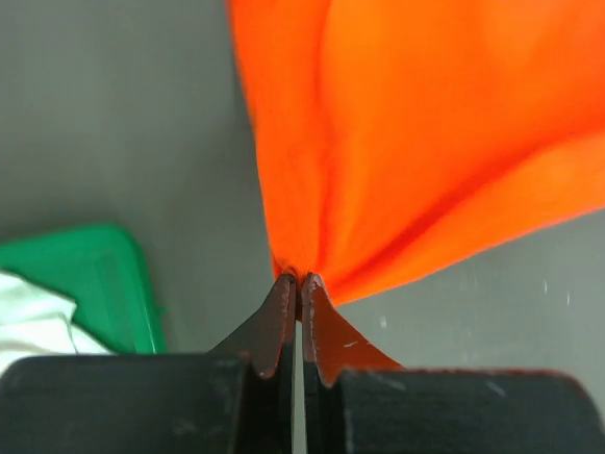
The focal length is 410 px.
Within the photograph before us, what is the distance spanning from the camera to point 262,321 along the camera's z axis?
9.9 cm

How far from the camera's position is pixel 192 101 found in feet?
0.917

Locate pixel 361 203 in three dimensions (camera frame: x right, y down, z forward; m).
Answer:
(0.041, -0.016, 0.284)

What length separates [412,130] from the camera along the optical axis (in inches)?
11.31

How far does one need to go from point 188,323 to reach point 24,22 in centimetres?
23.1

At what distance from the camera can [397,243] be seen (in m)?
0.290

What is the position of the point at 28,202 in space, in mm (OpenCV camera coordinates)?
(-189, -17, 275)

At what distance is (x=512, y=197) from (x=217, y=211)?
212 mm

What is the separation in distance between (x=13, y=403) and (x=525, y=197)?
32.4cm

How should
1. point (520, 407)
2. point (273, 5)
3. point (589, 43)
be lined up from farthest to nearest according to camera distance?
point (589, 43)
point (273, 5)
point (520, 407)

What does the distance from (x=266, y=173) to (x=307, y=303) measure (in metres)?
0.174

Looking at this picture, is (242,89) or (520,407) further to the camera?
(242,89)

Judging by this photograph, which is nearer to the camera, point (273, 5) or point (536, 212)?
point (273, 5)

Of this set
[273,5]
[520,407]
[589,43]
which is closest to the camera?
[520,407]

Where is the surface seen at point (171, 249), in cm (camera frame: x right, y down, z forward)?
(-9.3, 1.6, 28.7)

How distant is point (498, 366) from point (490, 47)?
30.9cm

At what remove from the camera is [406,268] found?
11.52 inches

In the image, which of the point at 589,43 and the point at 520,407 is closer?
the point at 520,407

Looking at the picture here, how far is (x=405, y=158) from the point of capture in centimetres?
28.8

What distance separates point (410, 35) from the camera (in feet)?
0.919

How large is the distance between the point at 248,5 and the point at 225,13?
0.76 inches

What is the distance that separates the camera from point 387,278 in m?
0.291

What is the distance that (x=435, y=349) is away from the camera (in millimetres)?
310
